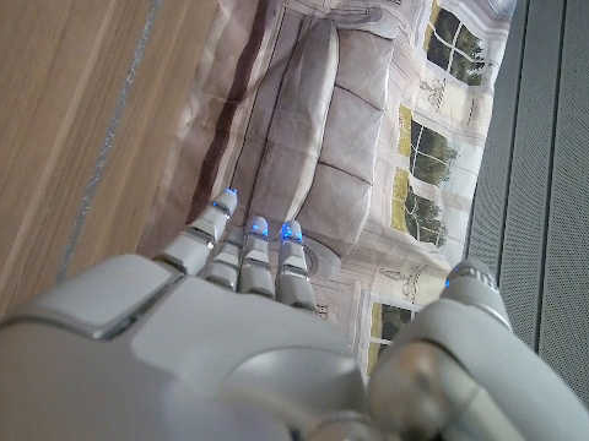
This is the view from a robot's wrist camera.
### Of the two, the surface at column 431, row 21 and the surface at column 54, row 83, which is closest to the camera?
the surface at column 54, row 83

### which one closer to camera, the surface at column 320, row 292 or the surface at column 542, row 250?
the surface at column 320, row 292

### Looking at this photo, is the surface at column 320, row 250 or the surface at column 585, row 136 farther from where the picture was taken?
the surface at column 585, row 136

### Find the real distance, not the image one, between the surface at column 585, row 136 and the surface at column 431, row 21. No need to be exact.
96 centimeters

### For this image, is the surface at column 324, row 221 less than 30 centimeters away from the camera? Write 1 for yes and 0 for no.
0

### how far is it the surface at column 54, row 83 to the surface at column 324, row 221
No need to be exact.
48 centimeters

